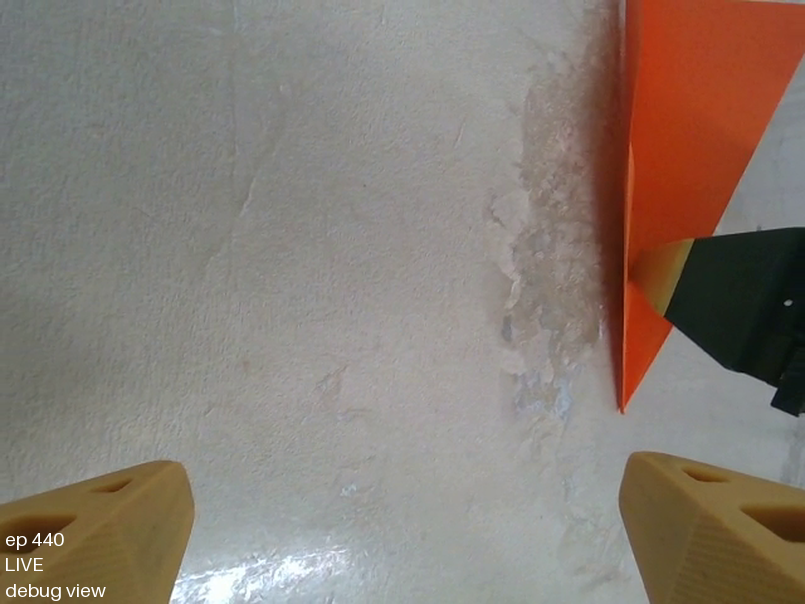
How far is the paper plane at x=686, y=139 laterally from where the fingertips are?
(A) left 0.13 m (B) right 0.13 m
B
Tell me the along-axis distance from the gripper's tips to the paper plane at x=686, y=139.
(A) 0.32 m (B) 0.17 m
B
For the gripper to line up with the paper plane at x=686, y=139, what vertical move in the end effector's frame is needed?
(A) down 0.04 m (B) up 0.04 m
B
